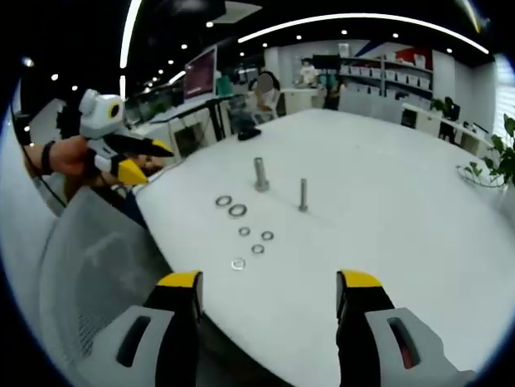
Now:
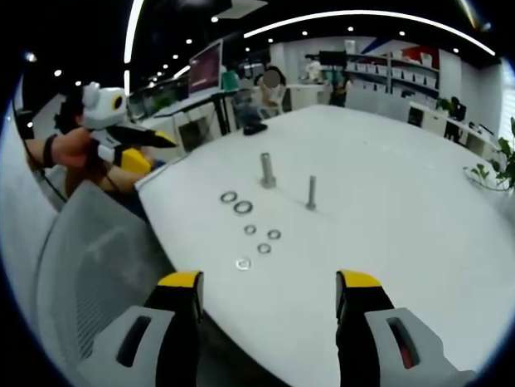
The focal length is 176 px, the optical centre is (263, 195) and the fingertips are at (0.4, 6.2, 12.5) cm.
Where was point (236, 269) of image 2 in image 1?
[231, 269]
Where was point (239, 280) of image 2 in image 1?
[235, 281]
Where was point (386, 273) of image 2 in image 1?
[383, 273]
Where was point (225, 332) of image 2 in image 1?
[224, 333]
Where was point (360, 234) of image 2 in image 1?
[352, 235]
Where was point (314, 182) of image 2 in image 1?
[305, 184]
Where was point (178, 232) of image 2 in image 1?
[175, 236]
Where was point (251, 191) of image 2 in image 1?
[245, 195]
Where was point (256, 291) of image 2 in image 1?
[251, 290]
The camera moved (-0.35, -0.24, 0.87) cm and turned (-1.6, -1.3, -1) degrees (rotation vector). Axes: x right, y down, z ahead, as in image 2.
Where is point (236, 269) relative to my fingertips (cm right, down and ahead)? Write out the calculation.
Same point in image 1: (231, 269)
Lens distortion: small
With the camera's turn undone = (231, 269) rotated by (1.6, 1.3, 1) degrees = (234, 262)
Parallax in y = 262 - 269 = -7 px, too small to triangulate
Depth ≈ 21.4 cm
Right of the camera ≈ -3.5 cm
Down from the camera ≈ 9.6 cm
From the fingertips = (right, down, depth) - fingertips = (-3.5, 9.6, 21.4) - (0.4, 6.2, 12.5) = (-3.9, 3.4, 8.9) cm
If I closed now, would that point be between the fingertips? no
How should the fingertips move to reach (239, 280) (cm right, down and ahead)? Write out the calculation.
Same point in image 1: (235, 281)
Lens distortion: small
With the camera's turn undone = (235, 281) rotated by (1.6, 1.3, 1) degrees = (238, 274)
Parallax in y = 274 - 280 = -6 px, too small to triangulate
Depth ≈ 20.1 cm
Right of the camera ≈ -3.0 cm
Down from the camera ≈ 10.5 cm
From the fingertips = (right, down, depth) - fingertips = (-3.0, 10.5, 20.1) - (0.4, 6.2, 12.5) = (-3.4, 4.3, 7.6) cm
If I closed now, would that point be between the fingertips? no
